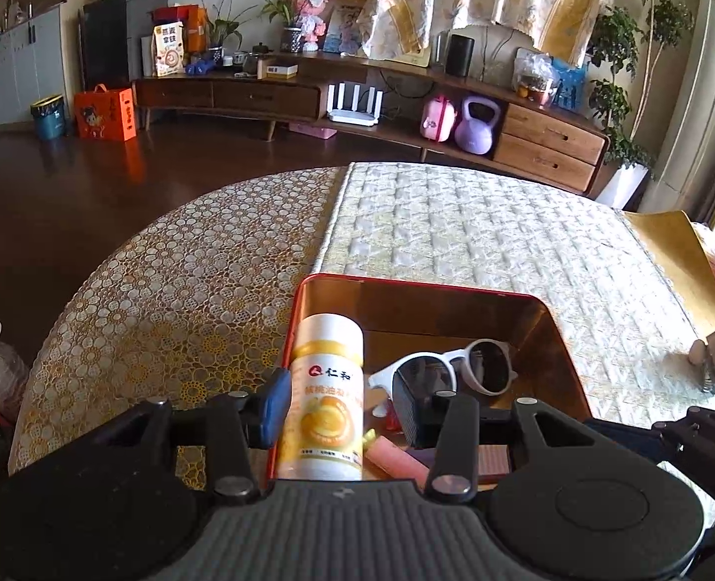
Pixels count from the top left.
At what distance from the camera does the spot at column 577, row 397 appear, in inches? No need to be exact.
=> 8 in
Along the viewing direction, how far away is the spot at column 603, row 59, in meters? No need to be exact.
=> 1.19 m
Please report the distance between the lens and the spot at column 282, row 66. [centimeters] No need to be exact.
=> 153 cm
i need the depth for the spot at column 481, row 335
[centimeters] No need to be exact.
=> 28 cm
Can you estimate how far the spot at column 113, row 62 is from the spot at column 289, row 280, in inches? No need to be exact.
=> 88 in
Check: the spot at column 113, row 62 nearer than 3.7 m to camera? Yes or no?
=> yes
